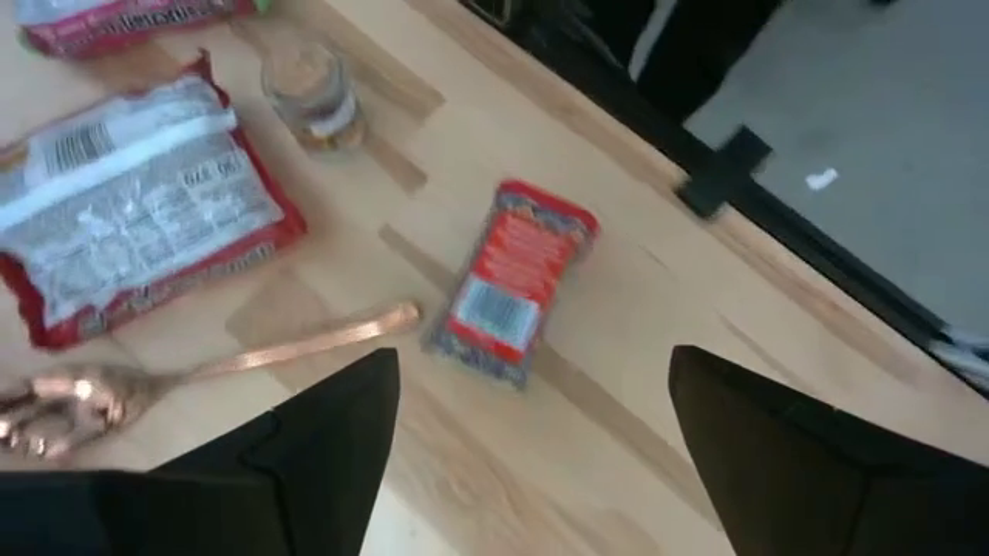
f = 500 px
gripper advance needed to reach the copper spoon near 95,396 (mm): 111
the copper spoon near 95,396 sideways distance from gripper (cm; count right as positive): -20.7
